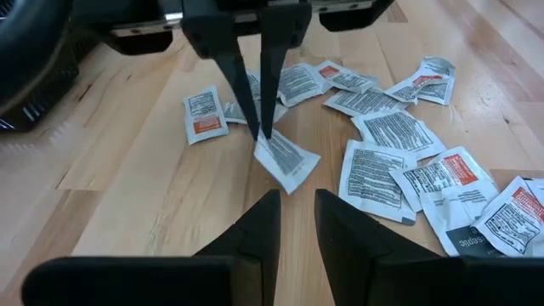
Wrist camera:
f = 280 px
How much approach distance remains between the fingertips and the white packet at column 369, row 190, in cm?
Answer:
6.3
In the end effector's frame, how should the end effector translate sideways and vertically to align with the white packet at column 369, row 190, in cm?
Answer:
right: 5.1 and down: 2.7
